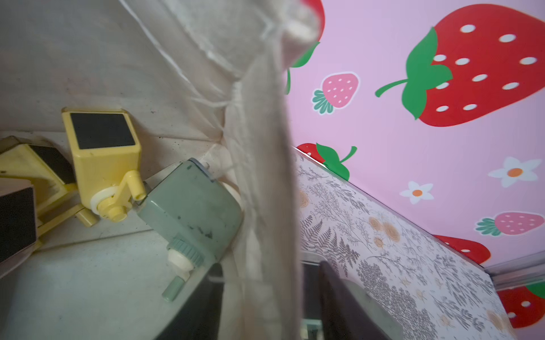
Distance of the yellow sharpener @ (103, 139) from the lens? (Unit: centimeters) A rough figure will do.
Around 15 cm
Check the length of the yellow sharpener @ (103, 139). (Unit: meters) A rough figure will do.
Around 0.09 m
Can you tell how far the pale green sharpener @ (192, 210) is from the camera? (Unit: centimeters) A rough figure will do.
Around 16 cm
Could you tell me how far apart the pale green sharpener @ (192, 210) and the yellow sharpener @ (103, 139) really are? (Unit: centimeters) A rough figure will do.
Around 9 cm
